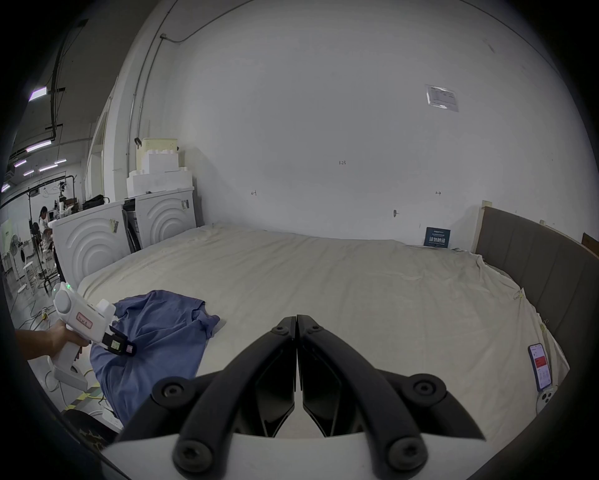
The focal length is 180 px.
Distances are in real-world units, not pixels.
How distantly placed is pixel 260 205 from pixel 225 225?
0.34 meters

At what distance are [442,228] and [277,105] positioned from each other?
1.36m

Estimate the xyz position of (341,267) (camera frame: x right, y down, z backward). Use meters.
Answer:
(0.167, 0.107, -0.687)

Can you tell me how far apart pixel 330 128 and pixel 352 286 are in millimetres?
927

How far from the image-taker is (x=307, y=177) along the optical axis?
1.09 m

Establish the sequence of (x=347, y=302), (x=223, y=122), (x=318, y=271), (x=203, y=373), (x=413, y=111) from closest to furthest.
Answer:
1. (x=203, y=373)
2. (x=347, y=302)
3. (x=318, y=271)
4. (x=413, y=111)
5. (x=223, y=122)

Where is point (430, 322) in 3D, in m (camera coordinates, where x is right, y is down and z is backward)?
(0.353, 0.219, -0.358)

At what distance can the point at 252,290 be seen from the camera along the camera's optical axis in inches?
21.10

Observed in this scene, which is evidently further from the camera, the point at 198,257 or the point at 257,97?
the point at 257,97

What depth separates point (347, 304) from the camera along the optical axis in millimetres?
472

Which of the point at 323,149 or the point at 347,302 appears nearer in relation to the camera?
the point at 347,302

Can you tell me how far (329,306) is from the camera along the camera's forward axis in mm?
467

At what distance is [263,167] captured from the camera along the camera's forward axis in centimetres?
118.2

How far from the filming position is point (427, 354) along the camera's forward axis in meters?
0.27

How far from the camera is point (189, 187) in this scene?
1.30m

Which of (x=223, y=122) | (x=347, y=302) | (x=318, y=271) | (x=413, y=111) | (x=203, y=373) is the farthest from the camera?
(x=223, y=122)

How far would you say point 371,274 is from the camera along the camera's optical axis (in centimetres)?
62.1

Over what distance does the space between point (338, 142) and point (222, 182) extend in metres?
0.98

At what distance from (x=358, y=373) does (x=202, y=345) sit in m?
0.41

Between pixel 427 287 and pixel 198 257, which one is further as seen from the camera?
pixel 198 257

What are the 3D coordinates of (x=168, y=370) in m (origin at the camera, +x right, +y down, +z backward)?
(-0.273, 0.270, -0.232)

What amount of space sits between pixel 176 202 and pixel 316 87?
52.64 inches

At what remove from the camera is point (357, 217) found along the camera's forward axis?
3.463 ft
